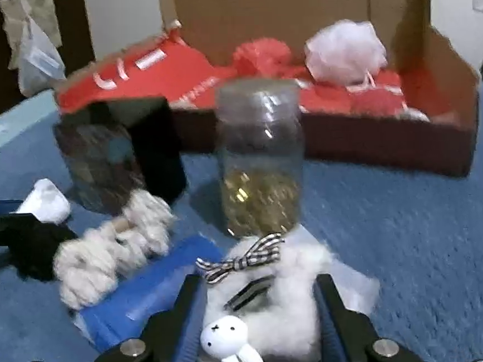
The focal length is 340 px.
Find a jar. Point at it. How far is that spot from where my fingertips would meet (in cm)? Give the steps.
Where the fingertips would meet: at (258, 291), depth ≈ 12.9 cm
Jar: at (259, 113), depth ≈ 14.3 cm
Forward = object depth − fingertip depth = 14.3 − 12.9 = 1.4 cm
Right of the fingertips ≈ 0.1 cm
Down from the fingertips ≈ -7.2 cm
Straight-line distance = √(forward² + right² + down²) = √(1.4² + 0.1² + (-7.2)²) = 7.3 cm
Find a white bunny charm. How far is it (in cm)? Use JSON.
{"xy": [225, 340], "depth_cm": 10.0}
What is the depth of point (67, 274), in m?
0.136
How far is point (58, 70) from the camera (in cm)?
114.2
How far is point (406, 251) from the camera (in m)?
0.159
